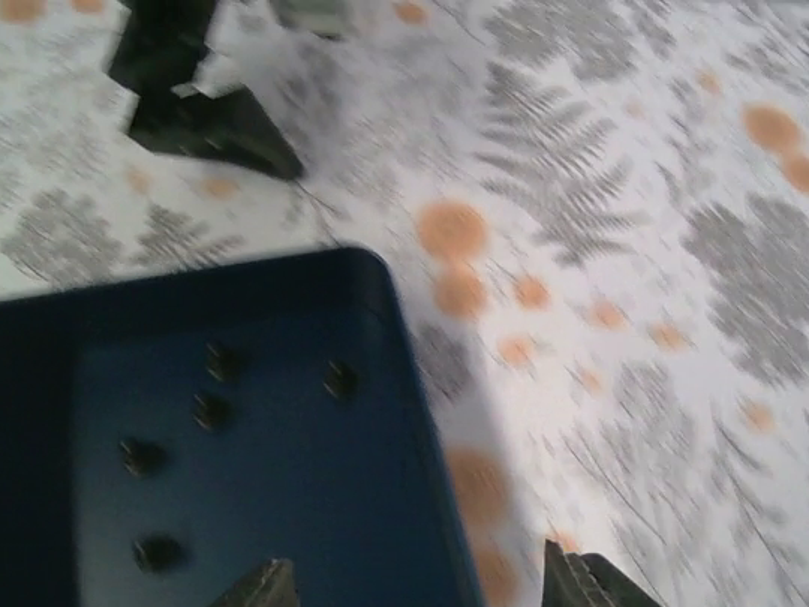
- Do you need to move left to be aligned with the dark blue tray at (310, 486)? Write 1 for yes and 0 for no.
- 1
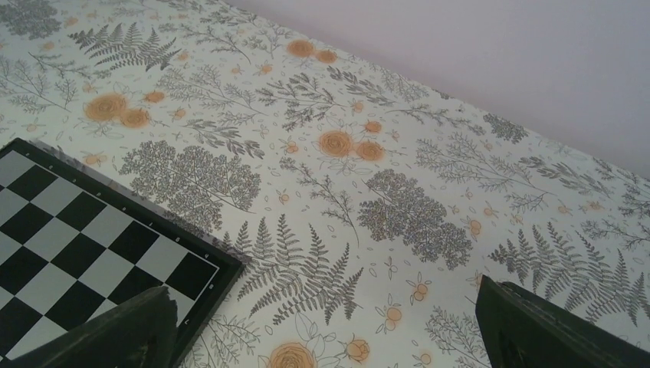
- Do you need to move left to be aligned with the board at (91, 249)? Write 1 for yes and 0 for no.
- 1
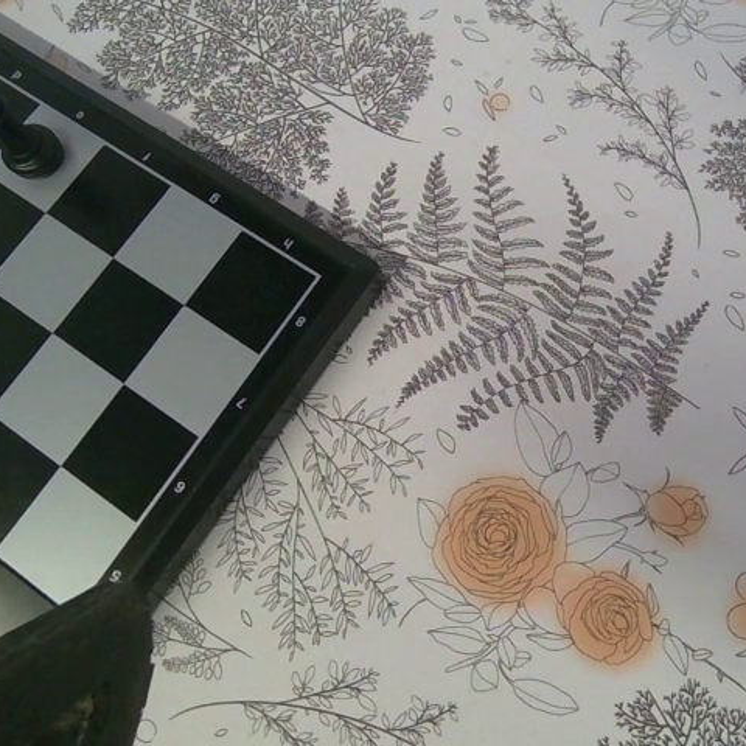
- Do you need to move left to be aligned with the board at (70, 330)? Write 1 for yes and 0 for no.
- 1
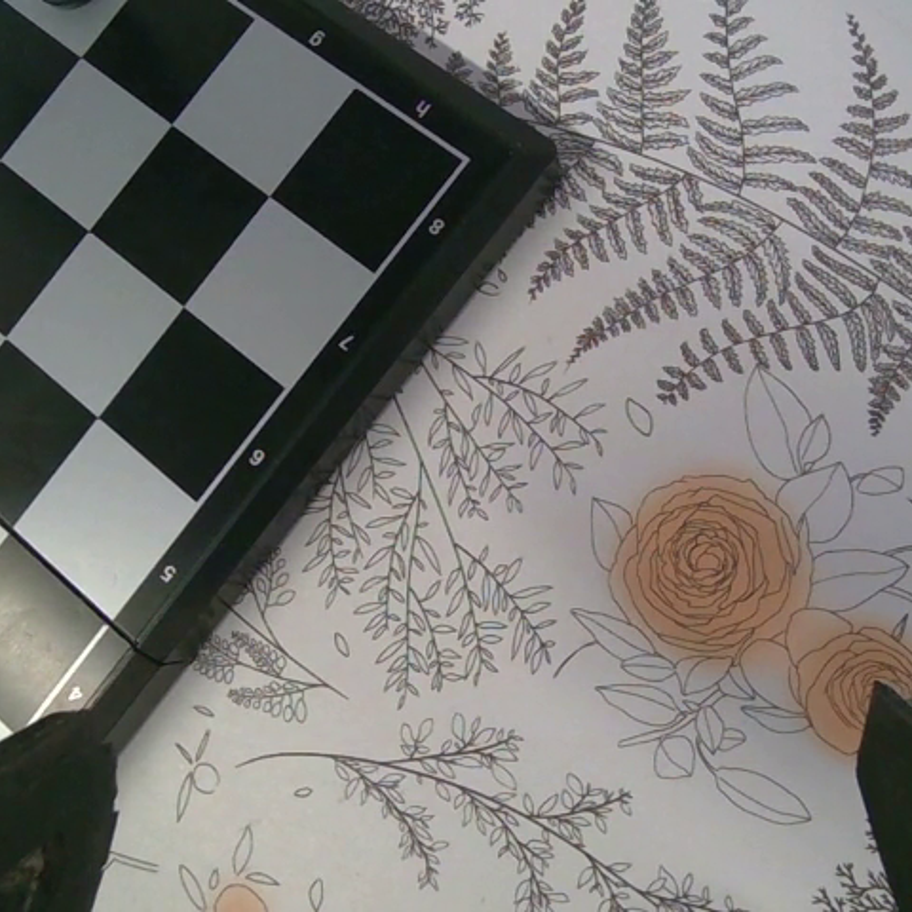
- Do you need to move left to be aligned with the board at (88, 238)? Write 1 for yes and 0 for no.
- 1
